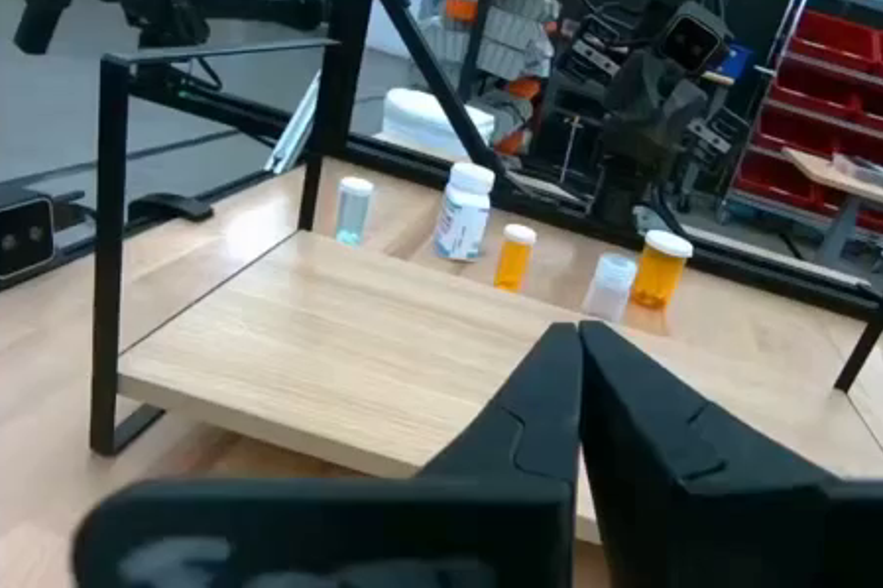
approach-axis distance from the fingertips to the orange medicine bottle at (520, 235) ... 40 centimetres
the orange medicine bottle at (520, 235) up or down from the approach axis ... down
